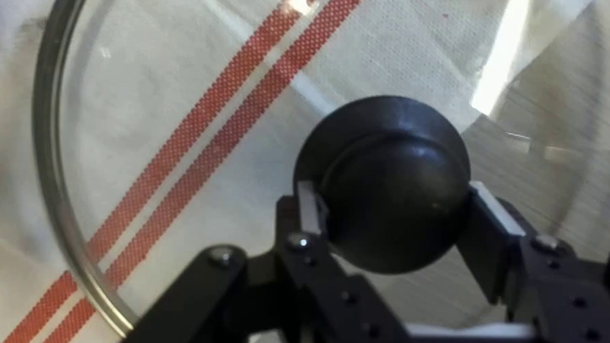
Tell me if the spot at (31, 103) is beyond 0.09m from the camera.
yes
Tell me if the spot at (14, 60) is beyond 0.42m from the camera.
no
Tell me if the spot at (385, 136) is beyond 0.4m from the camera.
no
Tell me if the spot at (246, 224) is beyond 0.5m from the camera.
no
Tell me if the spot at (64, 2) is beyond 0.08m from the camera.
yes
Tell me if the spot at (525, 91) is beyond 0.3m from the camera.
no
